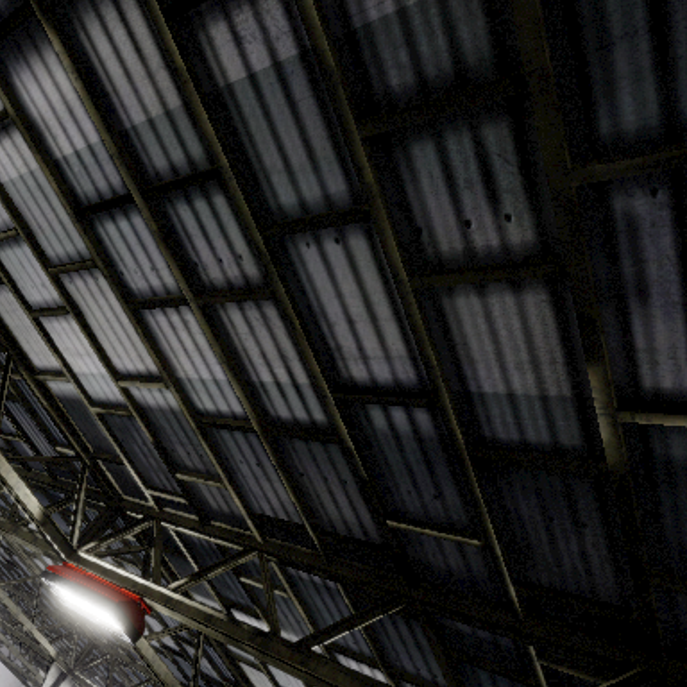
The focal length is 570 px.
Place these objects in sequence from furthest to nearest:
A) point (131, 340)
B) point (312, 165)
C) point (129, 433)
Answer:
point (129, 433), point (131, 340), point (312, 165)

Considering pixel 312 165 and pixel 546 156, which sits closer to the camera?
pixel 546 156

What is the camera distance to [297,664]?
17.5ft

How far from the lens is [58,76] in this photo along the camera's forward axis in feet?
12.6

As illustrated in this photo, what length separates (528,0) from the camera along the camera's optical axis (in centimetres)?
241

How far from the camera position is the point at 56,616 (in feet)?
56.6

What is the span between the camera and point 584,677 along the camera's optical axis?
17.0 ft

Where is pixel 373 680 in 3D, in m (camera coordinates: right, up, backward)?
(0.20, -2.81, -5.00)

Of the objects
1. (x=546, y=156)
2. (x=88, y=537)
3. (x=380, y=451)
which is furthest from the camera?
(x=88, y=537)

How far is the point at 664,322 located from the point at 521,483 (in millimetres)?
1612

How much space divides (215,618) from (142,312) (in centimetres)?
333

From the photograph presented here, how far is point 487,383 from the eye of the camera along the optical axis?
151 inches

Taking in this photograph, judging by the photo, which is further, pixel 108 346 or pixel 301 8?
pixel 108 346

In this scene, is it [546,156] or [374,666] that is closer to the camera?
[546,156]

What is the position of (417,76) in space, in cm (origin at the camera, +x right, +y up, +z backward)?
(34, 131, -284)

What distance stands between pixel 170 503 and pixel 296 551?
6.90 feet

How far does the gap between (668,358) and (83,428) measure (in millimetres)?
6849

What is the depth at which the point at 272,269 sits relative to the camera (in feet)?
13.0

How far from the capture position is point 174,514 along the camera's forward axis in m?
7.59

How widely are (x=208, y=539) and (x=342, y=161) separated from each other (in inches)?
217

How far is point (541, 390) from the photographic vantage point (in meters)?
3.69

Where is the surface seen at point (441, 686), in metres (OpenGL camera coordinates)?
(1.02, -3.80, -6.79)

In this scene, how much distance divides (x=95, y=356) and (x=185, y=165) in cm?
316
